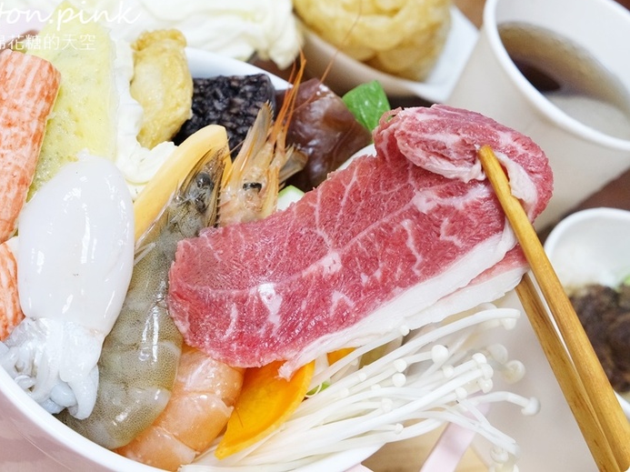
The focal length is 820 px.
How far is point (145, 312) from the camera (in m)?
0.26
